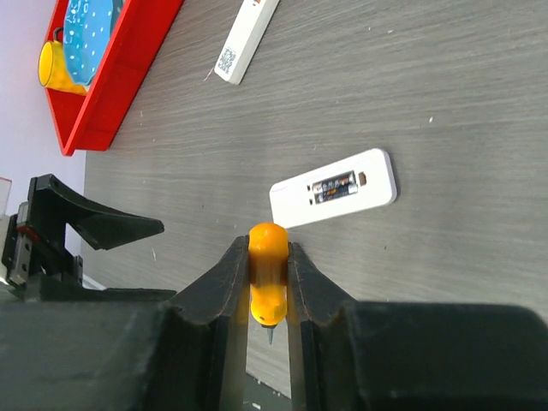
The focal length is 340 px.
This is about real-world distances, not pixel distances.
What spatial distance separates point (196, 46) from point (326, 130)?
266mm

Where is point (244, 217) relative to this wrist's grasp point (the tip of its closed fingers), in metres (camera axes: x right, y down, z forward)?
(-0.035, -0.003, 0.258)

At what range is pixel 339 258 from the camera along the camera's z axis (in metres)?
0.32

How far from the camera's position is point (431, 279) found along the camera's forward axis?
0.878ft

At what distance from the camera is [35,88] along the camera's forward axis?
717mm

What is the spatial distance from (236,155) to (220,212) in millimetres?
78

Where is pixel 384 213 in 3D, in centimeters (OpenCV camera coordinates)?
(9.6, 0.7, 29.5)

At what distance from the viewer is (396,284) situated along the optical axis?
286mm

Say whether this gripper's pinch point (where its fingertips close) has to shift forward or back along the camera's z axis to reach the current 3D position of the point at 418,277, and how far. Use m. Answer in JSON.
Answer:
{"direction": "forward", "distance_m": 0.125}

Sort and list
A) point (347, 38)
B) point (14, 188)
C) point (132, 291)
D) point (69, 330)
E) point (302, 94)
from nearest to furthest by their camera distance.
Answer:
point (69, 330), point (132, 291), point (347, 38), point (302, 94), point (14, 188)

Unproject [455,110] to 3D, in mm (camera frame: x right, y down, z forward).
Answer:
(141, -73, 259)

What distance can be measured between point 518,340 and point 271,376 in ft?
1.28

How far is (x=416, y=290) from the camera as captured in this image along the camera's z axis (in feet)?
0.90

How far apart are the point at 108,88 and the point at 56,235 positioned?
33.8 cm

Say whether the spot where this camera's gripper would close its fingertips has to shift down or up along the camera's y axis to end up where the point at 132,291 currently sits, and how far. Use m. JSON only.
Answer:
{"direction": "down", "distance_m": 0.056}

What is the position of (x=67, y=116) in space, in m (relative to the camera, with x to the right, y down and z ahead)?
(-0.410, -0.174, 0.655)

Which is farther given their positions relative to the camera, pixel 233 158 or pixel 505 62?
pixel 233 158

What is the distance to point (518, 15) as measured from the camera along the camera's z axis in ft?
0.77

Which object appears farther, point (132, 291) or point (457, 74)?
point (132, 291)

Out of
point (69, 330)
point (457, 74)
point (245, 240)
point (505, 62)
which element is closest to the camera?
point (69, 330)

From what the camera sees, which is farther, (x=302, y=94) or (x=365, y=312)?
(x=302, y=94)

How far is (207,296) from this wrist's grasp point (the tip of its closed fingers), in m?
0.07

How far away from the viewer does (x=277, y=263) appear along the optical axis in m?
0.13

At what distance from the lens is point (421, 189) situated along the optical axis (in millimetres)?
274

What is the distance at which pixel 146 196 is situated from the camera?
559 millimetres

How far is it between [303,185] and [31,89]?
0.71 metres

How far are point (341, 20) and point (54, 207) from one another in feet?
1.06
